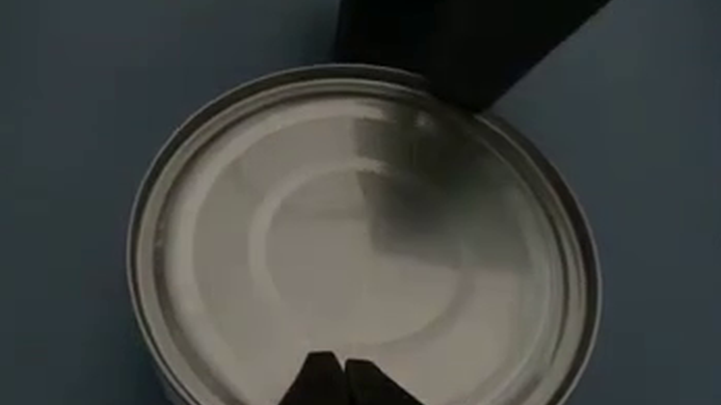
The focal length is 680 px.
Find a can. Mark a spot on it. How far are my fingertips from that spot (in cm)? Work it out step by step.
Where the fingertips would meet: at (347, 398), depth ≈ 11.0 cm
Can: at (360, 229), depth ≈ 12.4 cm
Ahead = object depth - fingertip depth = 12.4 - 11.0 = 1.4 cm
Right of the fingertips ≈ 0.4 cm
Down from the fingertips ≈ -2.8 cm
Distance = √(ahead² + right² + down²) = √(1.4² + 0.4² + (-2.8)²) = 3.2 cm
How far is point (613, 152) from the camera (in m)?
0.182
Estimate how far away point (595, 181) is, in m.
0.175
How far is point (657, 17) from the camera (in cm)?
22.5
